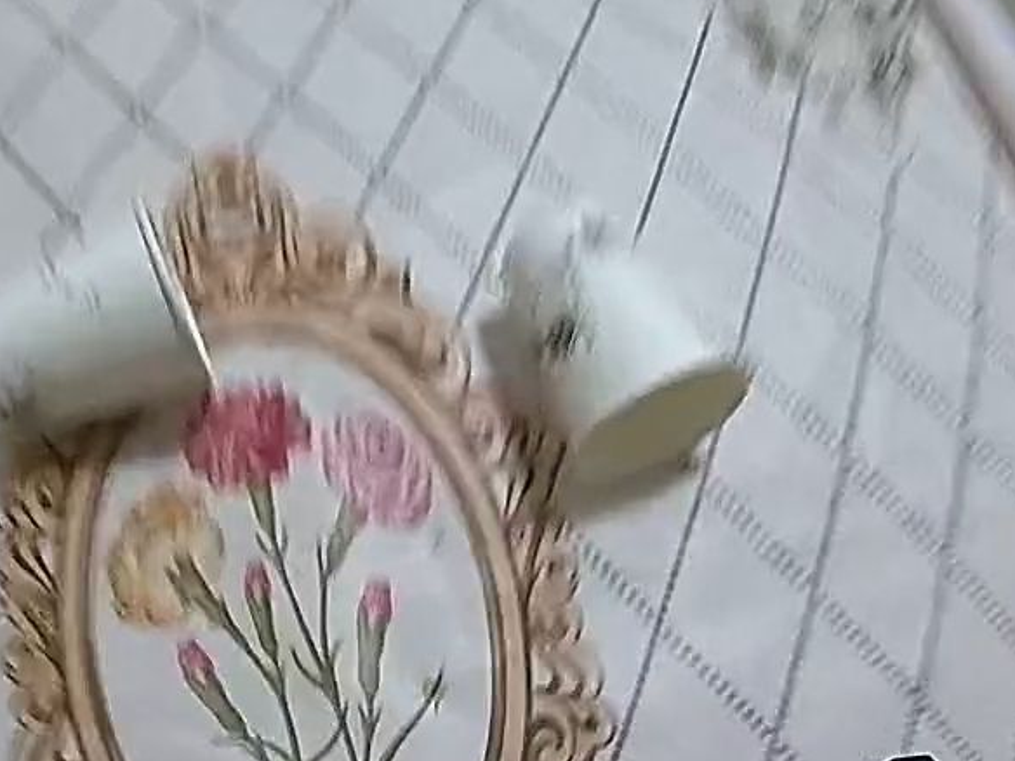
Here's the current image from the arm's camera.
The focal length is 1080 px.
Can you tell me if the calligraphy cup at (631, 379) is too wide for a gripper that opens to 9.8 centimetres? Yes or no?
no
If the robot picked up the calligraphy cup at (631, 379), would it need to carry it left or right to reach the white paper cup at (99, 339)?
left
